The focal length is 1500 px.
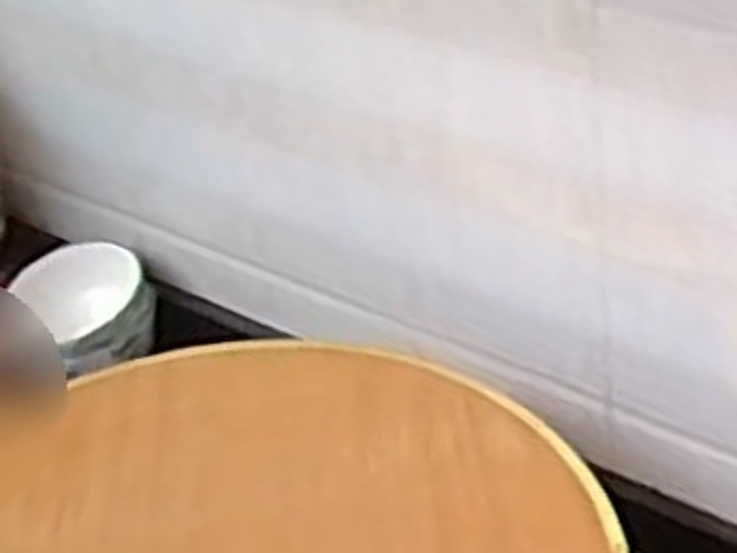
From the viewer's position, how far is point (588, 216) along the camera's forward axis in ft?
3.134

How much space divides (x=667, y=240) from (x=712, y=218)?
0.041 m

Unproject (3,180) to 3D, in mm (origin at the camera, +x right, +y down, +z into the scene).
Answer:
(-294, -78, 1215)

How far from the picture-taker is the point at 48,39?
111.4 cm

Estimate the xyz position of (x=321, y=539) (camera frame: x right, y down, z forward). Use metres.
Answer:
(-0.025, 0.141, 0.812)

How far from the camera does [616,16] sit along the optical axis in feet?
2.744

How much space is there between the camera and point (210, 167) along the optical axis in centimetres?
115.1

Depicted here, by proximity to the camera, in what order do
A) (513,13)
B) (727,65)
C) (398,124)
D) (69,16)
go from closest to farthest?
(727,65), (513,13), (398,124), (69,16)

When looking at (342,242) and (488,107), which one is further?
(342,242)

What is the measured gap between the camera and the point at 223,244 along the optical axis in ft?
3.871

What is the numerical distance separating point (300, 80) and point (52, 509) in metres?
0.336

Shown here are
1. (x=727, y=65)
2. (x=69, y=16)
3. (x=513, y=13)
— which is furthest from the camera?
(x=69, y=16)

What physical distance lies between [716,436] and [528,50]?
280 millimetres

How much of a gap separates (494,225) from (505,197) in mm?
27

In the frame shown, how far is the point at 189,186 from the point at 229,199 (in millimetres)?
37

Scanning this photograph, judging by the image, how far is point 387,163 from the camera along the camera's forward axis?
3.342 feet

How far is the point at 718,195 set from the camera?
876 millimetres

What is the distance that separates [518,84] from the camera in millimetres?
911

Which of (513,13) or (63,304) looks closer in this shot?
(513,13)

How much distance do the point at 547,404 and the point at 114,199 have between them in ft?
1.282

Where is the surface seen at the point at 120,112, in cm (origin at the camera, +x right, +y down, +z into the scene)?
(-18.8, -12.5, 114.1)

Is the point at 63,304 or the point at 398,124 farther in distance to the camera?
the point at 63,304

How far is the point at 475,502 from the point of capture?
2.754ft
